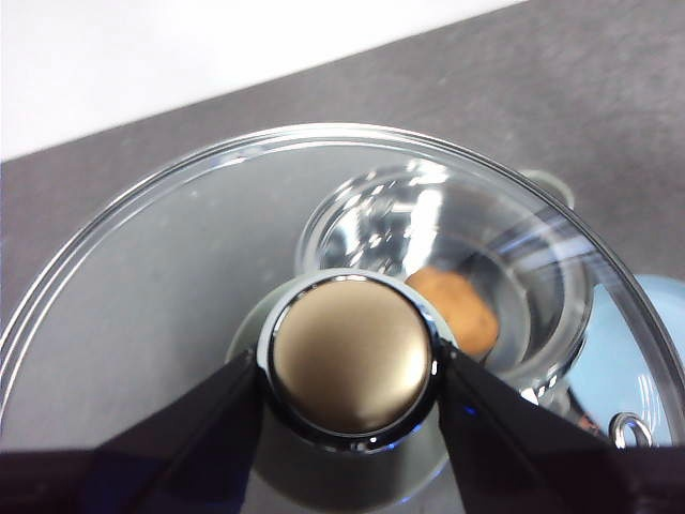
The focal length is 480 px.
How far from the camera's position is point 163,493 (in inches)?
2.87

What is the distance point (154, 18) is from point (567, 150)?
1.874 ft

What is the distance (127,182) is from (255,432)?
62.4 centimetres

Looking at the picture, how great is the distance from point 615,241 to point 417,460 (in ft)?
1.789

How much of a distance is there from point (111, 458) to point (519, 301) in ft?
1.280

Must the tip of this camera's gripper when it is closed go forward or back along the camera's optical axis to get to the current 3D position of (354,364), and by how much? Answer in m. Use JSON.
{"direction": "back", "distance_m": 0.024}

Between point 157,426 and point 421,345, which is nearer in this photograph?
point 157,426

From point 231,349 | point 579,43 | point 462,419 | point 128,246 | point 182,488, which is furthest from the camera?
point 579,43

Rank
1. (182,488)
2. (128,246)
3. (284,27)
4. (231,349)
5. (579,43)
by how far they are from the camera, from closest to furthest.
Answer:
1. (182,488)
2. (231,349)
3. (128,246)
4. (284,27)
5. (579,43)

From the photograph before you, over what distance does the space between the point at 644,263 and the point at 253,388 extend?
571mm

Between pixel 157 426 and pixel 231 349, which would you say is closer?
pixel 157 426

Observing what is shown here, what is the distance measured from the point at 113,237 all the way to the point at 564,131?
656 millimetres

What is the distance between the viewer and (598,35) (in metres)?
0.821

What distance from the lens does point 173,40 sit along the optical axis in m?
0.661

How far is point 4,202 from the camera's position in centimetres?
64.3

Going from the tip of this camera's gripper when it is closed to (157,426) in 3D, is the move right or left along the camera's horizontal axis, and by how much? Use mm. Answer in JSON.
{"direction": "left", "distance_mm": 34}

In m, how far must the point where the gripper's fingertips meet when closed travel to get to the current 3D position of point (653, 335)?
0.113

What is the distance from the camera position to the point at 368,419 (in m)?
0.104

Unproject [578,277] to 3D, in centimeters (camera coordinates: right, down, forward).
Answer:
(18.3, 1.6, 39.3)

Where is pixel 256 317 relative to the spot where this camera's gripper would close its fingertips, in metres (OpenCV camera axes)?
(-0.027, -0.010, 0.006)

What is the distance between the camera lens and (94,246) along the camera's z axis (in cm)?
18.2

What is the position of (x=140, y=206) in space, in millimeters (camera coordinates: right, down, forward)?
(-82, -20, 192)

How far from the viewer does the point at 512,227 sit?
0.234m

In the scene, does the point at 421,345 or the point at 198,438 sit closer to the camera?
the point at 198,438

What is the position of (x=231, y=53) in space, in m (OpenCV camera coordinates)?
(-0.174, -0.299, 0.714)

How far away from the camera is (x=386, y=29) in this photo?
0.810 metres

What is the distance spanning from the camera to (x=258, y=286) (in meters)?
0.532
